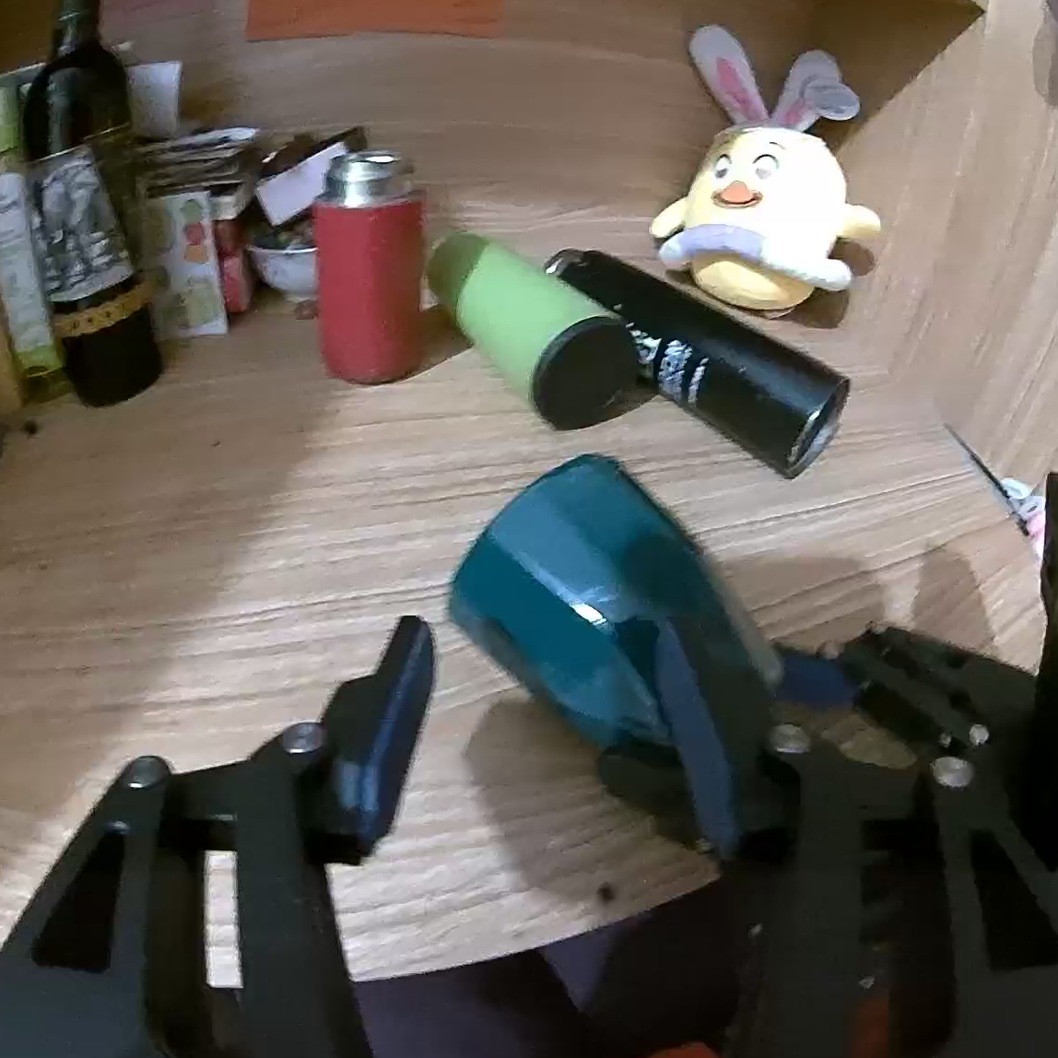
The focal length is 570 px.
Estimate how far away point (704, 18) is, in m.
0.384
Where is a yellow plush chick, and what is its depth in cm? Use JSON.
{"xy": [761, 222], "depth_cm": 40.5}
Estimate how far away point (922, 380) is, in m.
0.405
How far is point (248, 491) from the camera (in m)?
0.239
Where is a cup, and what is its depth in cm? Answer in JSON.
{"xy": [594, 610], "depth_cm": 14.2}
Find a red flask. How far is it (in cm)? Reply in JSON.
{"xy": [368, 306], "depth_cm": 28.3}
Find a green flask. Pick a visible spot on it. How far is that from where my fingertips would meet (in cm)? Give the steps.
Where the fingertips would meet: pixel (547, 635), depth ≈ 13.1 cm
Green flask: pixel (530, 334), depth ≈ 27.6 cm
Ahead = object depth - fingertip depth = 27.6 - 13.1 = 14.5 cm
Right of the fingertips ≈ -0.9 cm
Down from the fingertips ≈ -11.2 cm
Straight-line distance = √(ahead² + right² + down²) = √(14.5² + (-0.9)² + (-11.2)²) = 18.3 cm
